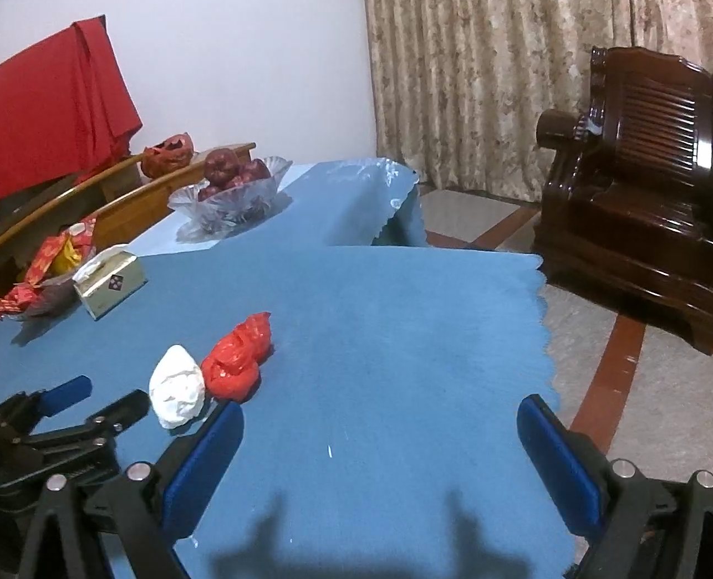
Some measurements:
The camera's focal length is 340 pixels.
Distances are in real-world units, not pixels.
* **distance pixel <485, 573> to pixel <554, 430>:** 0.121 meters.
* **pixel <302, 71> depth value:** 1.785 meters.
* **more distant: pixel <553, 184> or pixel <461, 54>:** Pixel <461, 54>.
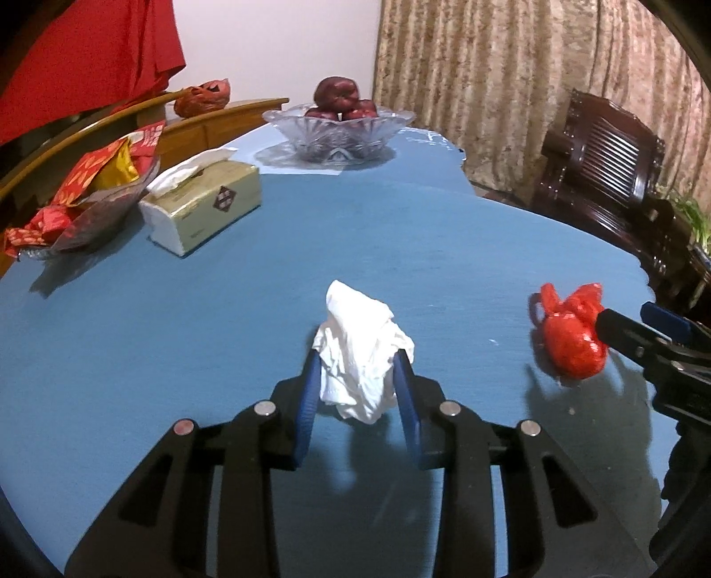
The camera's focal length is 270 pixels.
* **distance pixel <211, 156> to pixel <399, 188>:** 0.232 meters.
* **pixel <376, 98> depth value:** 1.920 meters.
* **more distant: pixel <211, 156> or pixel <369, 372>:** Pixel <211, 156>.
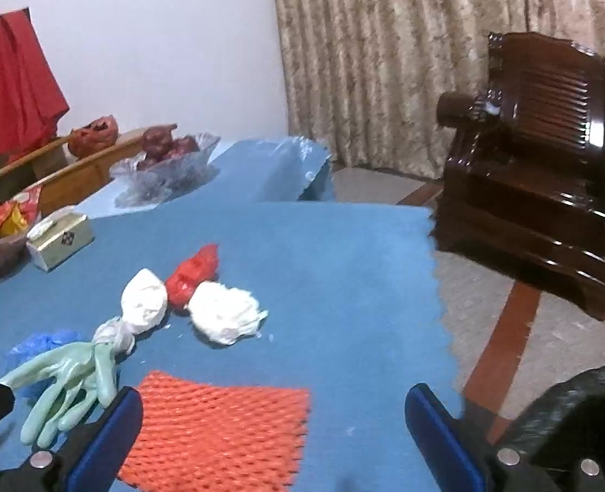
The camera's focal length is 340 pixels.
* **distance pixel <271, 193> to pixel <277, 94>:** 2.037 meters.
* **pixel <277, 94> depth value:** 2.419 meters.
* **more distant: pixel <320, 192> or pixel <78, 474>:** Pixel <320, 192>.
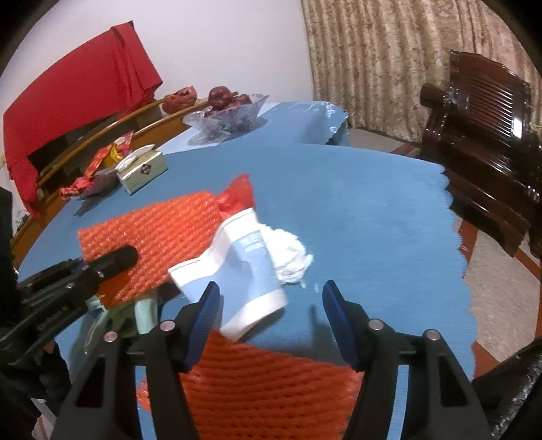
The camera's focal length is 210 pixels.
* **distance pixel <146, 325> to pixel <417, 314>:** 0.226 meters.
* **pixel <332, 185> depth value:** 0.265 meters.
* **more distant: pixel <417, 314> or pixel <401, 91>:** Pixel <401, 91>.
